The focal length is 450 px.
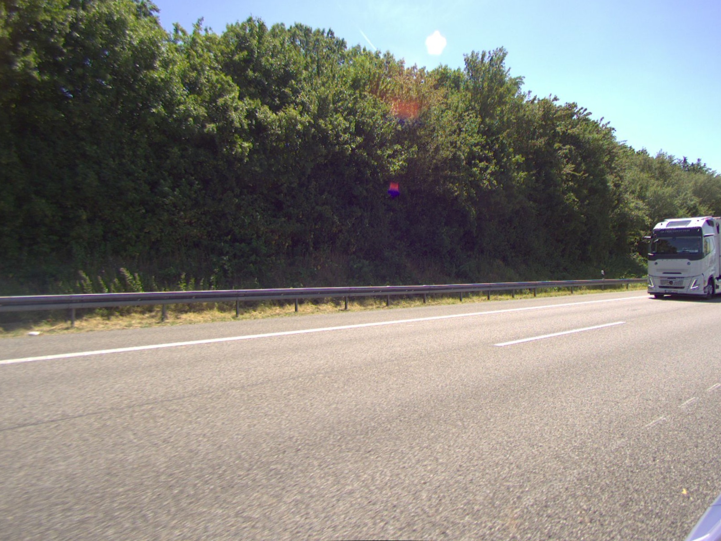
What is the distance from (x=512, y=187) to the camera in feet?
88.8

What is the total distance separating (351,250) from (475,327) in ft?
36.4

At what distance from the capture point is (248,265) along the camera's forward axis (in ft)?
55.5

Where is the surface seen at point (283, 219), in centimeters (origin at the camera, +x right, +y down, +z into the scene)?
(-309, -197, 1817)

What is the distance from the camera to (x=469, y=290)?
2264 centimetres

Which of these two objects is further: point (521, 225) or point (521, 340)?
point (521, 225)

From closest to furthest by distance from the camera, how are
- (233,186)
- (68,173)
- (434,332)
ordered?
(434,332) < (68,173) < (233,186)

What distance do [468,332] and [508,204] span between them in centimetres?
1932

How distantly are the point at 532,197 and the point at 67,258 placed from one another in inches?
1101

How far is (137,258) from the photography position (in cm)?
1543

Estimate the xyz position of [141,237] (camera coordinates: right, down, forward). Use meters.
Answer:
(-7.39, -1.08, 15.47)

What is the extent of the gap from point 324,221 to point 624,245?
34578 millimetres

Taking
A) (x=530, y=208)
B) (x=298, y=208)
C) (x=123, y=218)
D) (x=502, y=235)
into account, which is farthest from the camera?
(x=530, y=208)

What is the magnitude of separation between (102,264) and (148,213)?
213 cm

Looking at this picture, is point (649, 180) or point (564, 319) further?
point (649, 180)

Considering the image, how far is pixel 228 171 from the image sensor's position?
17.3 m

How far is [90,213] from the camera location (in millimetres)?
15014

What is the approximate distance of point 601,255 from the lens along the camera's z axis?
1467 inches

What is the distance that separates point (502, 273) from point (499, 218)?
4022mm

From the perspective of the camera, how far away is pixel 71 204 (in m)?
14.5

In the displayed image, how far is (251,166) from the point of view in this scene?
681 inches

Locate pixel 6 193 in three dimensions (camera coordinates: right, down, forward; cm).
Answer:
(-981, -207, 1289)
